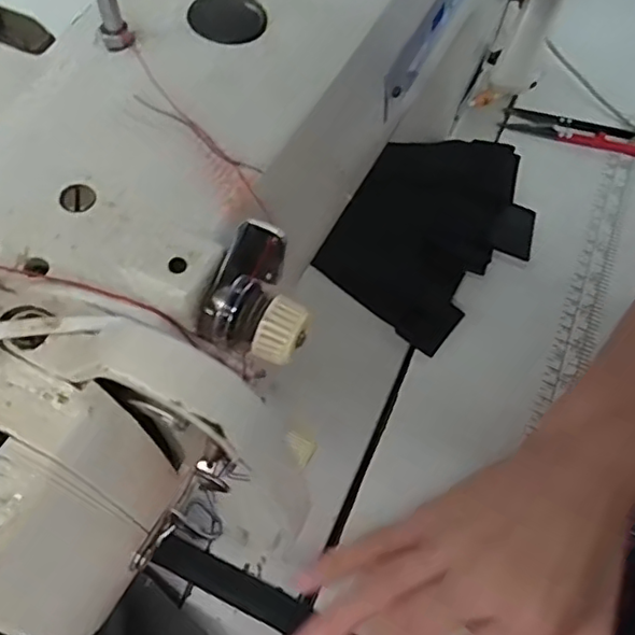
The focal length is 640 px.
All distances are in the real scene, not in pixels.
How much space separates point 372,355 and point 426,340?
33 millimetres

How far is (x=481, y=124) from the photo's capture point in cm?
47.1

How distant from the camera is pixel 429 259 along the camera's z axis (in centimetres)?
37.6

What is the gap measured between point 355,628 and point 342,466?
97mm

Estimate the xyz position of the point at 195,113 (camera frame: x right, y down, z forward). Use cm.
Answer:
(-2.9, -4.9, 15.1)

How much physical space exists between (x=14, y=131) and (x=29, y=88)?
0.054 feet

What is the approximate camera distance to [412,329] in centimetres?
37.2

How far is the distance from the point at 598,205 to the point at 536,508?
0.251 meters

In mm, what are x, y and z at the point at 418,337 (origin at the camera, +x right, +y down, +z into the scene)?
(58, 11, 371)

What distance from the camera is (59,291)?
4.93 inches

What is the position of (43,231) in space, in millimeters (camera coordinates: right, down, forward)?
(-57, -18, 132)

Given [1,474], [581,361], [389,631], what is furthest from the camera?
[581,361]

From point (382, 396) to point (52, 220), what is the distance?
0.248 metres

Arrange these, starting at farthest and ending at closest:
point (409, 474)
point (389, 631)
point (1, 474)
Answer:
point (409, 474) → point (389, 631) → point (1, 474)

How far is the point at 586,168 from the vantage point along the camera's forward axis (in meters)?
0.447

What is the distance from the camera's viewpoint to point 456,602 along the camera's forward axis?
253mm

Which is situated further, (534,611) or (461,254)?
(461,254)

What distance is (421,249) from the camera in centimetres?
37.6

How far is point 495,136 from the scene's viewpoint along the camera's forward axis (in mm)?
459

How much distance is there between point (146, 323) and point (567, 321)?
316 mm

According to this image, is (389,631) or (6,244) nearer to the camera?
(6,244)

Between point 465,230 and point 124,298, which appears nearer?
point 124,298

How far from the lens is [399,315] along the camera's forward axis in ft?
1.227
